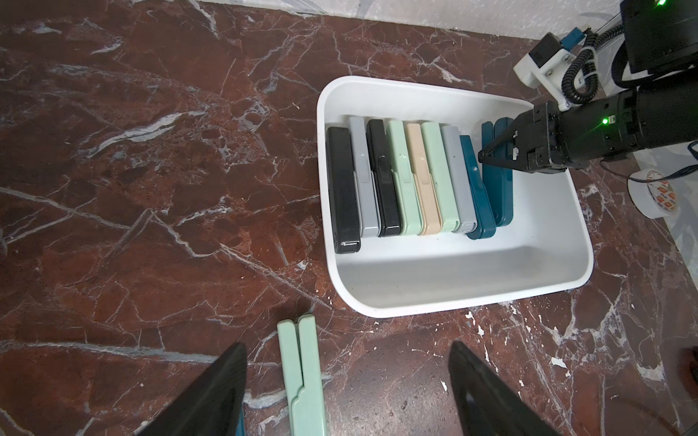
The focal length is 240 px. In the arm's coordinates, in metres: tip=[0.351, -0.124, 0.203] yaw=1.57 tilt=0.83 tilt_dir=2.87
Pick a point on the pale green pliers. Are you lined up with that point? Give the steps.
Pale green pliers: at (301, 376)
Going straight down, the gripper lands at: (302, 323)
Error right in the image ~ 0.001 m
Error up in the image ~ -0.046 m
Image right, in the arm's axes = (cos(yaw), sin(yaw)) = (cos(1.57), sin(1.57)) = (0.001, 1.000)
Image up, in the arm's axes = (-sin(yaw), cos(yaw)) = (-1.000, 0.001)
Move = error right * image right + error up * image up = 0.001 * (0.001, 1.000) + (-0.046) * (-1.000, 0.001) = (0.046, 0.001) m
Target = tip + move = (0.351, -0.124) + (0.046, 0.001) = (0.397, -0.123) m
Distance to move = sqrt(0.046**2 + 0.001**2) = 0.046 m
Lined up (within 0.02 m)? 0.046 >= 0.02, so no
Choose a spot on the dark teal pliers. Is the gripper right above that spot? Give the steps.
Dark teal pliers: at (498, 181)
Going straight down, the gripper lands at: (302, 323)
Error right in the image ~ 0.260 m
Error up in the image ~ 0.167 m
Image right, in the arm's axes = (cos(yaw), sin(yaw)) = (cos(1.57), sin(1.57)) = (0.001, 1.000)
Image up, in the arm's axes = (-sin(yaw), cos(yaw)) = (-1.000, 0.001)
Move = error right * image right + error up * image up = 0.260 * (0.001, 1.000) + 0.167 * (-1.000, 0.001) = (-0.167, 0.260) m
Target = tip + move = (0.351, -0.124) + (-0.167, 0.260) = (0.184, 0.136) m
Distance to move = sqrt((-0.167)**2 + 0.260**2) = 0.309 m
Lined up (within 0.02 m)? 0.309 >= 0.02, so no
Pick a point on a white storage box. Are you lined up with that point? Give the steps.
White storage box: at (434, 308)
Going straight down, the gripper lands at: (302, 323)
Error right in the image ~ 0.121 m
Error up in the image ~ 0.012 m
Image right, in the arm's axes = (cos(yaw), sin(yaw)) = (cos(1.57), sin(1.57)) = (0.001, 1.000)
Image up, in the arm's axes = (-sin(yaw), cos(yaw)) = (-1.000, 0.001)
Move = error right * image right + error up * image up = 0.121 * (0.001, 1.000) + 0.012 * (-1.000, 0.001) = (-0.012, 0.121) m
Target = tip + move = (0.351, -0.124) + (-0.012, 0.121) = (0.339, -0.003) m
Distance to move = sqrt((-0.012)**2 + 0.121**2) = 0.122 m
Lined up (within 0.02 m)? 0.122 >= 0.02, so no
